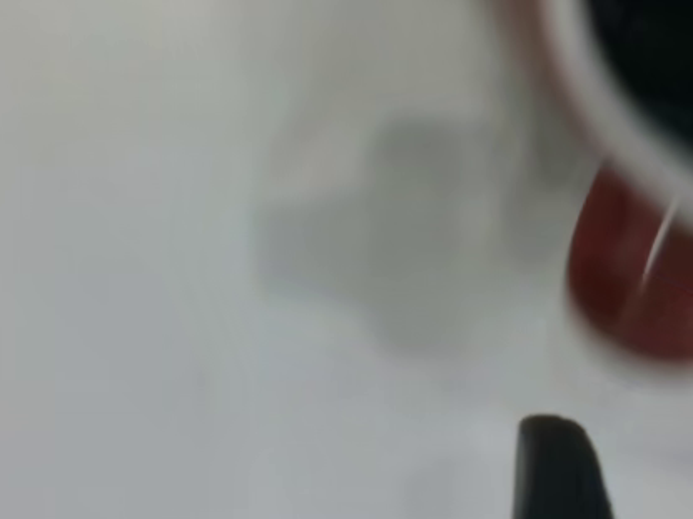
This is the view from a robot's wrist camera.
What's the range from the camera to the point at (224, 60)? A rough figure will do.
~24 cm
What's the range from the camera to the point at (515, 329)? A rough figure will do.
~26 cm
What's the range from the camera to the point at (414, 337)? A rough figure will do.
~26 cm
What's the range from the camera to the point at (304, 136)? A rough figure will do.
~24 cm
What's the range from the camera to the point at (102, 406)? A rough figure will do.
~28 cm
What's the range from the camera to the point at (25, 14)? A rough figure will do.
~24 cm
